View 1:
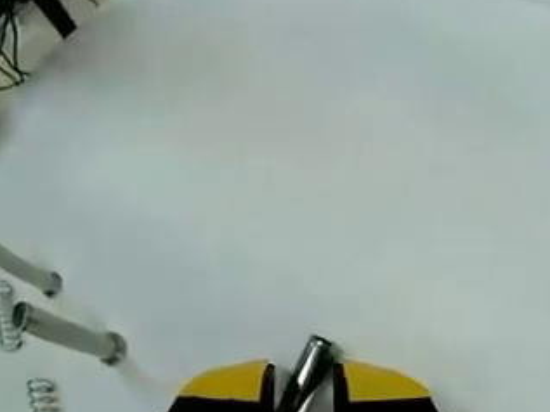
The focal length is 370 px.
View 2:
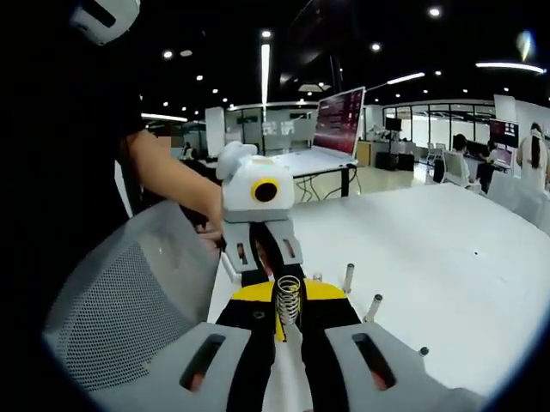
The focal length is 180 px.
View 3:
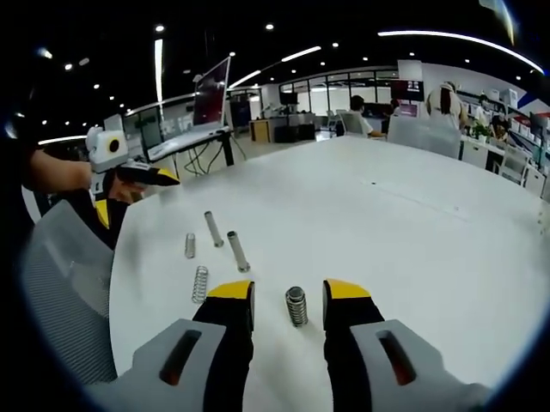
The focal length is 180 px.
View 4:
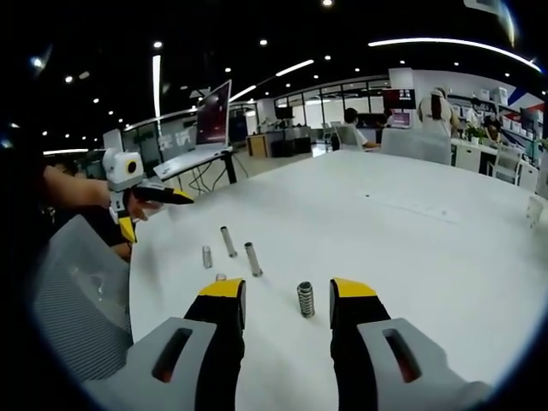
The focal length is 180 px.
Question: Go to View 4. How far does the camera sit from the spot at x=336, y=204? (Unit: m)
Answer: 0.442 metres.

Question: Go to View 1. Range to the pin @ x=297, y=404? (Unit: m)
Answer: 0.116 metres.

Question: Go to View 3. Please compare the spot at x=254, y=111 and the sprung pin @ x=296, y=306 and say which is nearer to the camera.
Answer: The sprung pin @ x=296, y=306.

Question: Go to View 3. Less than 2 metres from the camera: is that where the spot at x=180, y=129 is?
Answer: No.

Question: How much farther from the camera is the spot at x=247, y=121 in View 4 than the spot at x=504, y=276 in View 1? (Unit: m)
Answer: 5.187 metres.

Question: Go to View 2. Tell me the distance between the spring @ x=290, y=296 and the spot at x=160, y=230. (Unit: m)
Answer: 0.264 metres.

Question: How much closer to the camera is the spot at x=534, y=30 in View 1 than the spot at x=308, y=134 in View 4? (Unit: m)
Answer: 5.199 metres.

